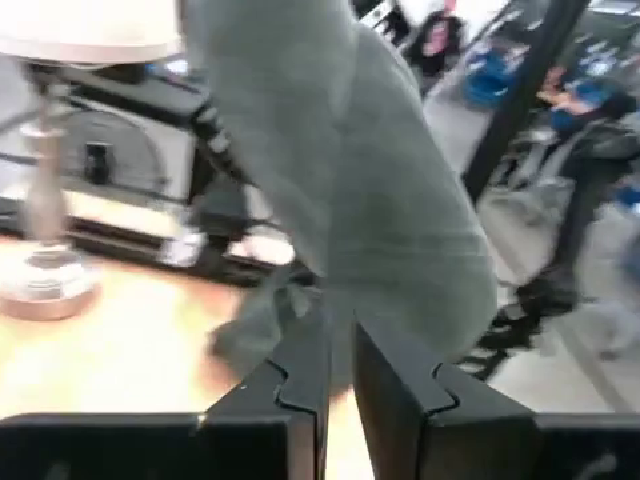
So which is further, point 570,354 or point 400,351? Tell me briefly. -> Point 570,354, I'd say.
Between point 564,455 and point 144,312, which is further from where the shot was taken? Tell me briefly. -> I'd go with point 144,312.
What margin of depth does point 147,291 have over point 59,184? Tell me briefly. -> 15.8 cm more distance.
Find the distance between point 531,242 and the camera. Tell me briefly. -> I'd say 359.6 cm.
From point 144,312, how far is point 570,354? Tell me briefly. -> Approximately 243.8 cm.
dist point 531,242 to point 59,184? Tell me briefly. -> About 369.2 cm.
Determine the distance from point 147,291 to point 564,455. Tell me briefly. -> It's about 71.3 cm.
